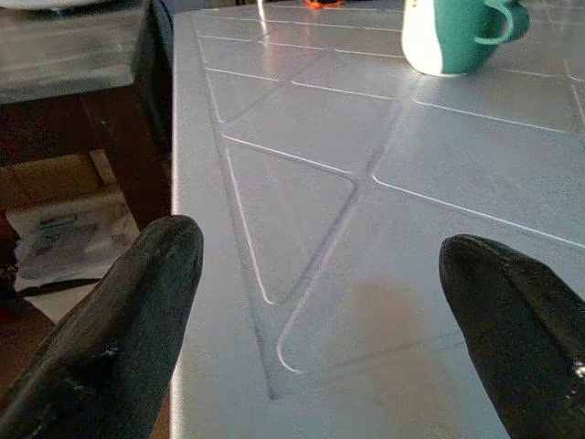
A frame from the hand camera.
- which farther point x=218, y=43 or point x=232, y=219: point x=218, y=43
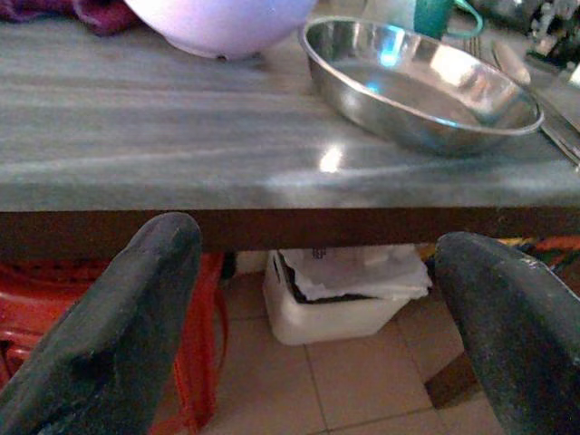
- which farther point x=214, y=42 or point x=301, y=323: point x=301, y=323
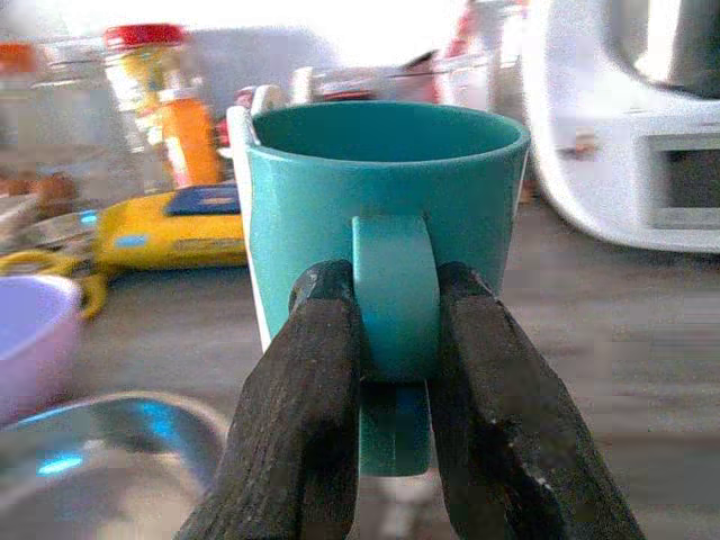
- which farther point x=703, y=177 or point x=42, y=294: point x=703, y=177
